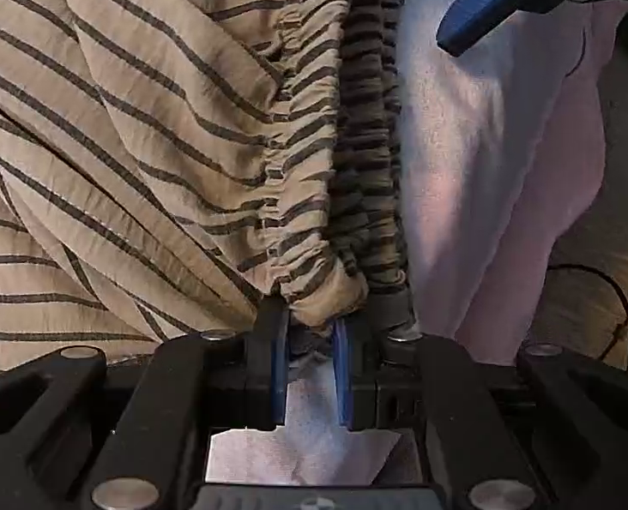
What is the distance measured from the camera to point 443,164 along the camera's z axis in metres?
0.18

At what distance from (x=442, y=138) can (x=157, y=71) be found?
0.265 ft

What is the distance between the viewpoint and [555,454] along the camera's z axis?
8.0 centimetres

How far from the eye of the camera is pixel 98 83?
156 millimetres

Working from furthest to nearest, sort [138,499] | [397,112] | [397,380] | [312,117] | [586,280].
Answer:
[586,280] → [397,112] → [312,117] → [397,380] → [138,499]

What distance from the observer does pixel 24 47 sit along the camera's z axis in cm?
16.6

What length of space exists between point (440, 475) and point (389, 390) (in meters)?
0.03

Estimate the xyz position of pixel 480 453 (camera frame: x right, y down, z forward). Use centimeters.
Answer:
(1.9, 2.4, 7.1)

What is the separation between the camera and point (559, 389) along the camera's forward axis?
84 mm

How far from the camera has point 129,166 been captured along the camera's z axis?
0.16m

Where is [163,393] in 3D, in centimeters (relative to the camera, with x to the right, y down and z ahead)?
(-2.1, 2.0, 8.6)

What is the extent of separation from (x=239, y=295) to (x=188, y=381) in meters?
0.06

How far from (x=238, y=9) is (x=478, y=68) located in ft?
0.24

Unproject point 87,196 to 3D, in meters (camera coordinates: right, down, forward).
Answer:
(-0.059, -0.014, 0.160)

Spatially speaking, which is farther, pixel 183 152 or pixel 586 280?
pixel 586 280

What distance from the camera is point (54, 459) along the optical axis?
73 millimetres

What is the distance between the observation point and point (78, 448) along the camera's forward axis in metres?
0.08

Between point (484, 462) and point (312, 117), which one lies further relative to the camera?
point (312, 117)

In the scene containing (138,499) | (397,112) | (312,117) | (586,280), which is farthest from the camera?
(586,280)

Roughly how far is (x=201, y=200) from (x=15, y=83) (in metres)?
0.07

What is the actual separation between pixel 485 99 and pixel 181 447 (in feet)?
0.46

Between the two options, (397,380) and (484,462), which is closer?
(484,462)

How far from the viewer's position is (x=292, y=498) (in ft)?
0.21
